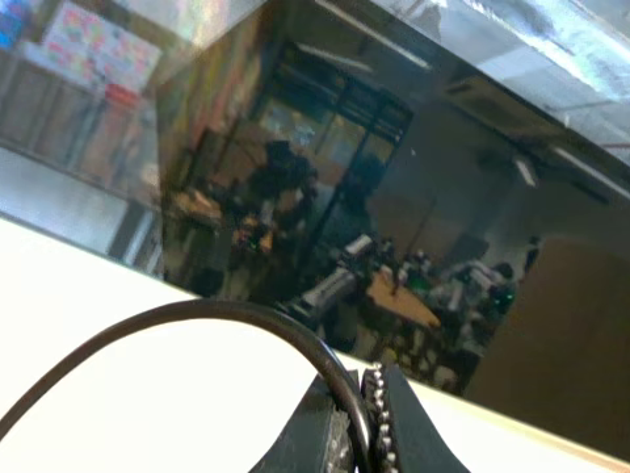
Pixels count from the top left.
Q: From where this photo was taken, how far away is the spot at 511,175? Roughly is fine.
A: 65 centimeters
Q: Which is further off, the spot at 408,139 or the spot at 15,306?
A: the spot at 408,139
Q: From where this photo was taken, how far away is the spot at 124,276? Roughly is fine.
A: 54 centimeters
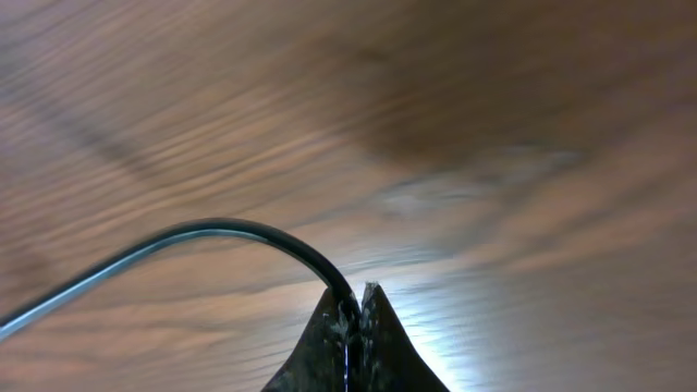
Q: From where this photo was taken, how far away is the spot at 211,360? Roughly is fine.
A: 20 centimeters
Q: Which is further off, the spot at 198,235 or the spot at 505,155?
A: the spot at 198,235
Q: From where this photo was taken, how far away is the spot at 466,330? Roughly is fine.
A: 16 centimeters
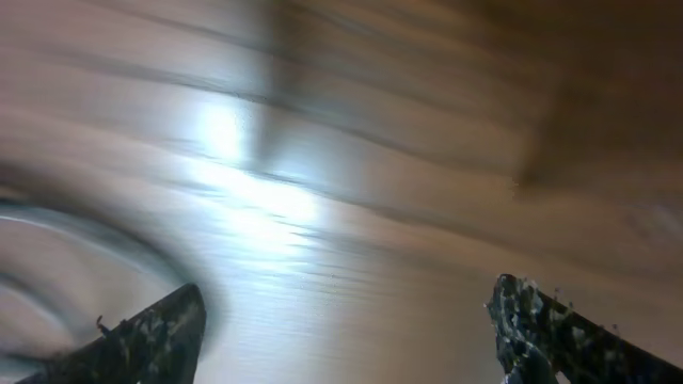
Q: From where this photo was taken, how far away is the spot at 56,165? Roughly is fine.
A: 12 centimeters
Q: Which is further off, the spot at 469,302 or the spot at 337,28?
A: the spot at 469,302
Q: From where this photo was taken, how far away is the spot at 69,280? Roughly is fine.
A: 15 centimeters
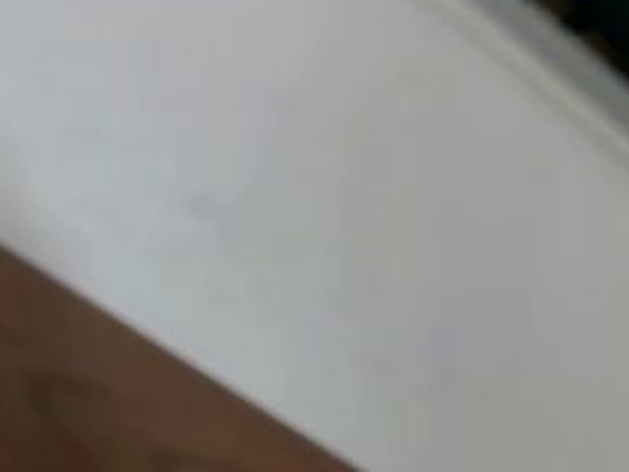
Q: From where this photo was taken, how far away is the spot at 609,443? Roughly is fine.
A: 62 centimeters
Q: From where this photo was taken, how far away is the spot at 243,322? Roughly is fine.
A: 60 centimeters
